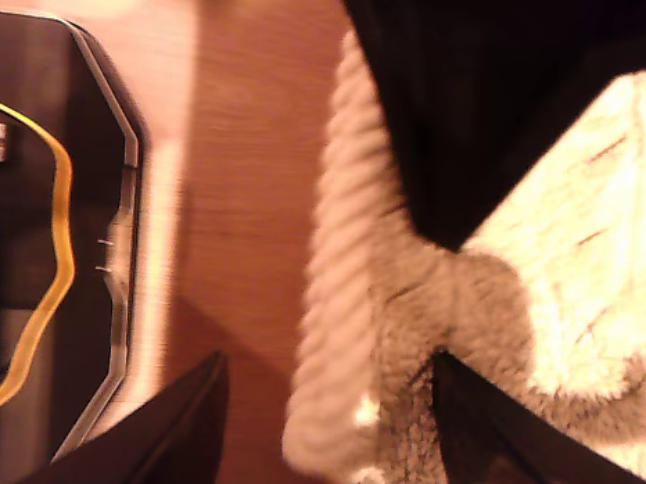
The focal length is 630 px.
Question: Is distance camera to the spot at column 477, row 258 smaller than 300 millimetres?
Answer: yes

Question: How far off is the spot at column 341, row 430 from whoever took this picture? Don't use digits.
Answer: one hundred eighteen millimetres

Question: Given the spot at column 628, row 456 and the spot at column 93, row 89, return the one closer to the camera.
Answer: the spot at column 628, row 456

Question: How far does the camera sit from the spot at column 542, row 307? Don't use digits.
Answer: one hundred thirty-five millimetres

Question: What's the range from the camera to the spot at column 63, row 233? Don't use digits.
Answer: seven hundred five millimetres

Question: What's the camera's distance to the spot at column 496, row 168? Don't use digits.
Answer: one hundred six millimetres

